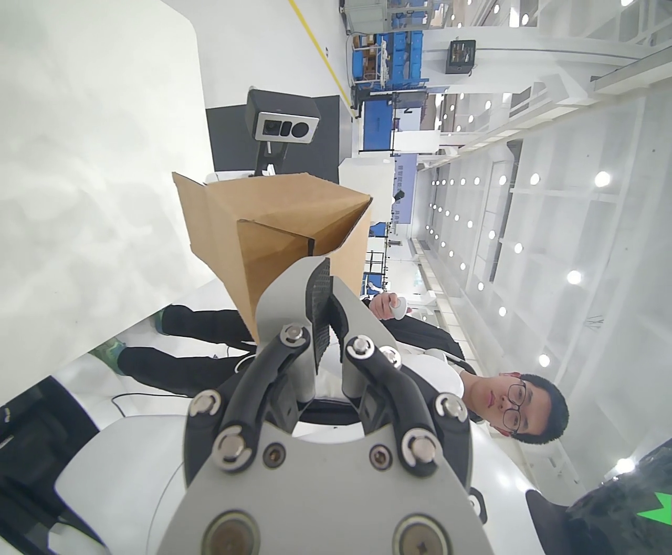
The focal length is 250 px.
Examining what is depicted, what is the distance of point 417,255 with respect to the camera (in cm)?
755.2

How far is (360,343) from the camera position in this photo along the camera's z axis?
0.283 ft

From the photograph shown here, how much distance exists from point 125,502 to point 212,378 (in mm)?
668

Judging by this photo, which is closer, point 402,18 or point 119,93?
point 119,93

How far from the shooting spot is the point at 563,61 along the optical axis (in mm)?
4271

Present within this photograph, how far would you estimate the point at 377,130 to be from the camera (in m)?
6.07

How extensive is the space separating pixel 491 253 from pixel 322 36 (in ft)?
18.75

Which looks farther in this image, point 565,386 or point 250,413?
point 565,386

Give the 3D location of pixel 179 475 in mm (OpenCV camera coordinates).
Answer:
(-189, 249, 303)

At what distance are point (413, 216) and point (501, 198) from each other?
2397mm

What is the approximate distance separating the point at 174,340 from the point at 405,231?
736.6 cm

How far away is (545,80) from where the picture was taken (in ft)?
14.37

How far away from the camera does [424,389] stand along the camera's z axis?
7.9cm

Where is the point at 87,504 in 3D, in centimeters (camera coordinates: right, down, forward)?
(-30.4, 28.3, 27.7)

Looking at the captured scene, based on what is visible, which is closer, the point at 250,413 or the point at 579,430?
the point at 250,413

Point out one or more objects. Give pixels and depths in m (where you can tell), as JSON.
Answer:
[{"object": "carton", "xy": [273, 211]}, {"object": "table", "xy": [78, 131], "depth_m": 0.340}]

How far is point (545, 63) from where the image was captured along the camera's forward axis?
14.521ft

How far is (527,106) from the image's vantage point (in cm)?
489.2
